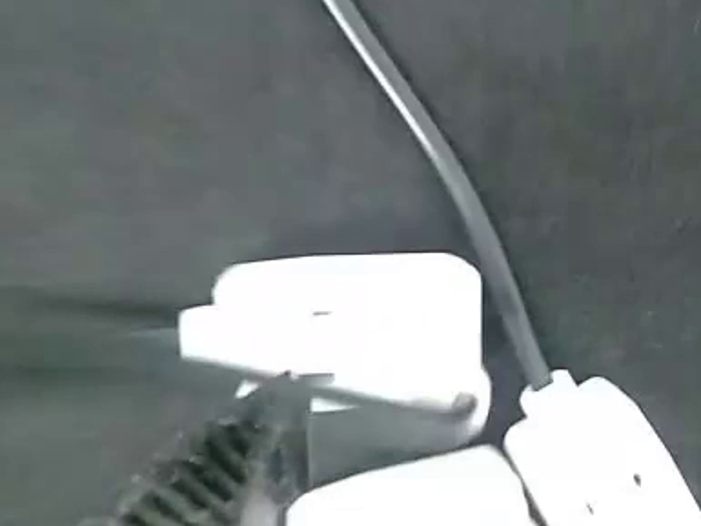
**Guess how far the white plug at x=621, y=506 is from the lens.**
Depth: 7.2in.

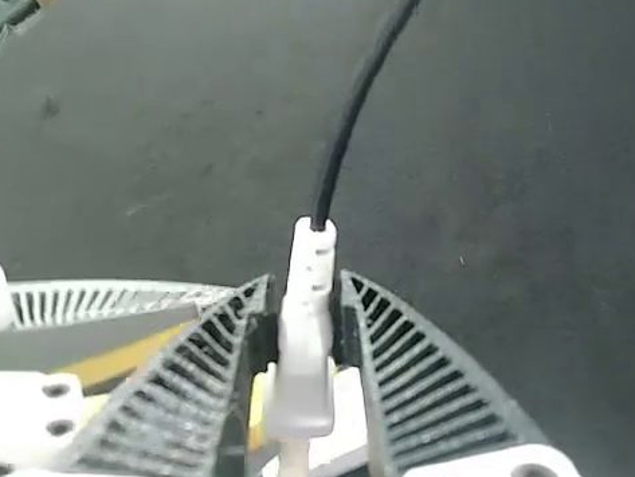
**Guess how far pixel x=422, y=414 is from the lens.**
Depth: 3.6in.

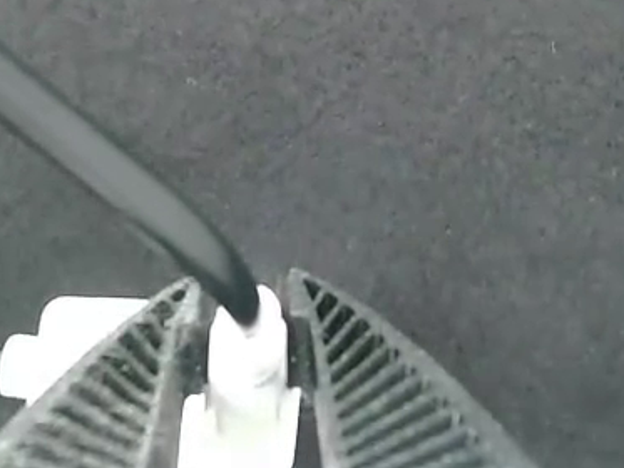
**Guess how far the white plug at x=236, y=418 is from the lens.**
Depth: 4.8in.

